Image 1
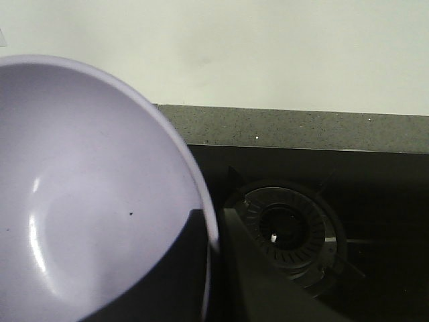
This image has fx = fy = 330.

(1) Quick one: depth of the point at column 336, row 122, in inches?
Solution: 24.6 inches
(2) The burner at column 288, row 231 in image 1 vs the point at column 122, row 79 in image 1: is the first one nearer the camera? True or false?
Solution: true
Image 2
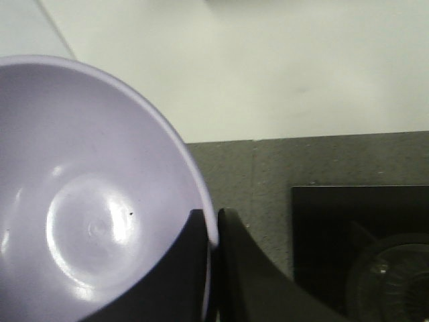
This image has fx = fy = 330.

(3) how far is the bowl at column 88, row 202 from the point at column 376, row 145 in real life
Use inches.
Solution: 18.8 inches
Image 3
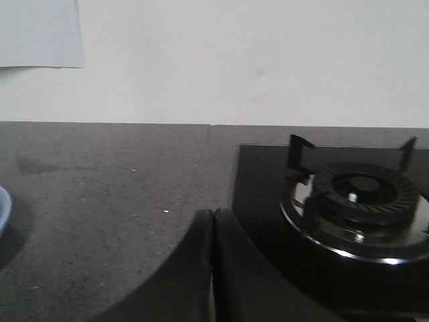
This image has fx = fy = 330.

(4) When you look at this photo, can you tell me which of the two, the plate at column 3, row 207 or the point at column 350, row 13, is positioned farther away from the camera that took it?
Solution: the point at column 350, row 13
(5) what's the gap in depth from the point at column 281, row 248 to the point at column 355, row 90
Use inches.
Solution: 10.0 inches
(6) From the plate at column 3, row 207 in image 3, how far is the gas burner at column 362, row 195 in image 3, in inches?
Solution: 15.8 inches
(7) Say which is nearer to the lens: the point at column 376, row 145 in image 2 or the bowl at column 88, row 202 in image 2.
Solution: the bowl at column 88, row 202 in image 2
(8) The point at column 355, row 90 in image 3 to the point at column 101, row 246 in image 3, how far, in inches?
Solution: 18.9 inches
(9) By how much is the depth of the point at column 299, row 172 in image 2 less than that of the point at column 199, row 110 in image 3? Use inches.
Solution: 4.8 inches
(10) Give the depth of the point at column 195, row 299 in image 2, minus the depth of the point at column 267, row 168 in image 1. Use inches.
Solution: -19.1 inches
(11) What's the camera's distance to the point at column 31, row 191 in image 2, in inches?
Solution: 6.2 inches
